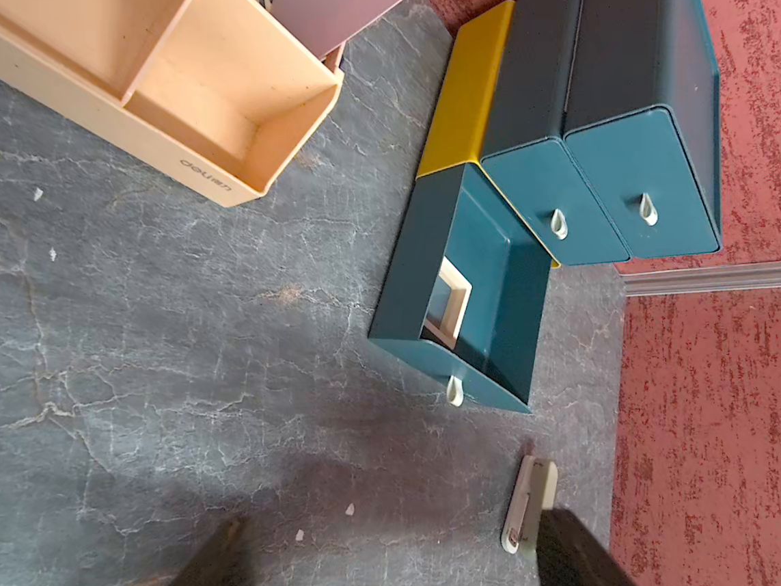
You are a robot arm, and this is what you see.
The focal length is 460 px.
In this image, the drawer at (629,152) sits on the gripper's right.
Looking down the gripper's axis, the fingertips are behind the drawer at (629,152) by 28.0 centimetres.
In the gripper frame, the vertical correction needed to align with the drawer at (629,152) is 0.9 centimetres up.
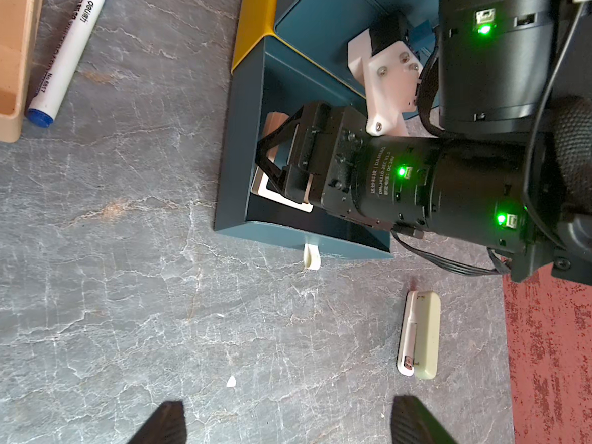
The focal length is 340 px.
In this image, the marker pen at (43,108) sits on the gripper's left.
Looking down the gripper's axis, the fingertips are behind the marker pen at (43,108) by 17.7 centimetres.
In the gripper frame, the vertical correction needed to align with the marker pen at (43,108) is 4.9 centimetres up.
